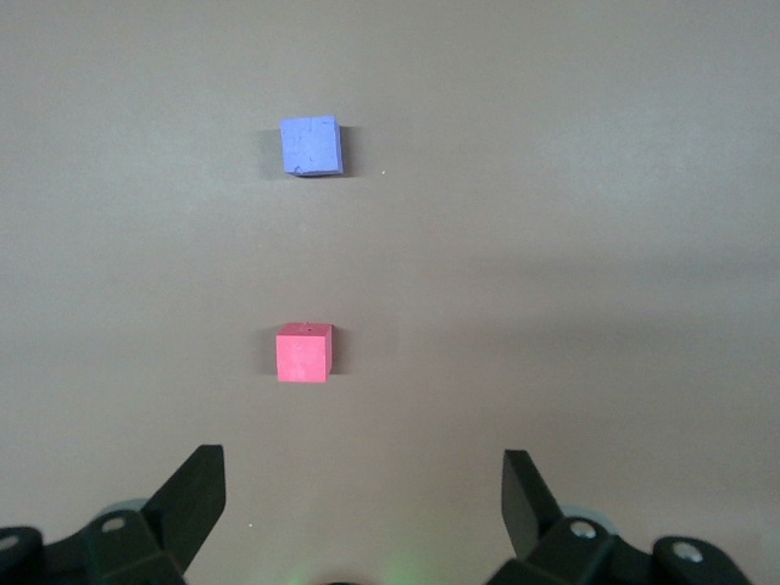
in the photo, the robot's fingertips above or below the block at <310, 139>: Below.
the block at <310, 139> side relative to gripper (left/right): Left.
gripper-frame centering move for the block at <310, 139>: 0.084 metres to the left; 0.206 metres up.
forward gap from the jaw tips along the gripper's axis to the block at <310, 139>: 0.380 metres.
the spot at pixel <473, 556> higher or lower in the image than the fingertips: Lower.
